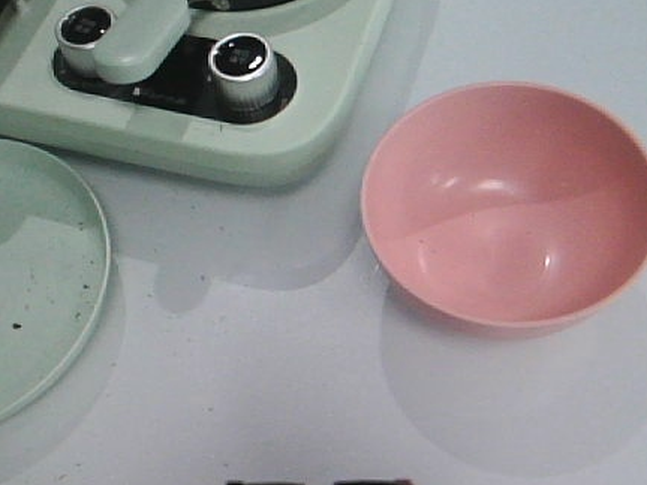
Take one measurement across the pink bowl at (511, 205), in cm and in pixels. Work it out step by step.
True span ≈ 13.2 cm
Edges: (383, 141), (640, 269)
Apparent span = √((640 − 383)² + (269 − 141)²) = 287 px
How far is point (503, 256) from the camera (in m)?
0.380
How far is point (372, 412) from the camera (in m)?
0.361
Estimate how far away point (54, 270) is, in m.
0.407
